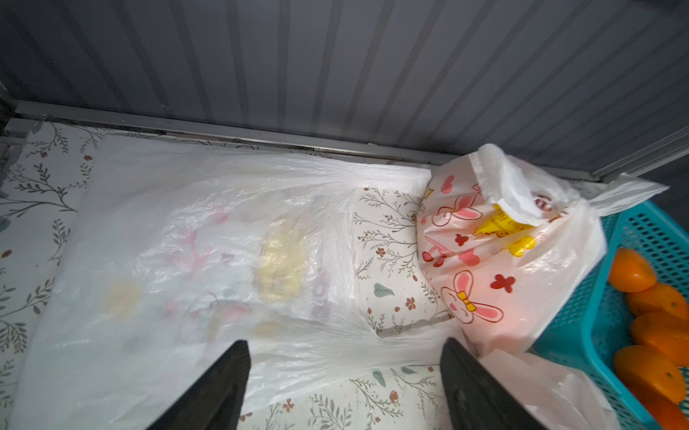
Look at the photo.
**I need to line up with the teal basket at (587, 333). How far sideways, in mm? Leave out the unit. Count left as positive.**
-286

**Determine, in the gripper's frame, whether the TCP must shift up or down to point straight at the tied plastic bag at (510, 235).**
down

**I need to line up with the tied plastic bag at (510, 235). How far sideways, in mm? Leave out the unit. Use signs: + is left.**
-195

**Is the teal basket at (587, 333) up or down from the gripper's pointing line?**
down

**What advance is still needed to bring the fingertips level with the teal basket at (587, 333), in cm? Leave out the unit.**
13.0

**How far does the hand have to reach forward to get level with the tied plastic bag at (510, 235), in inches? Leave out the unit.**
7.1

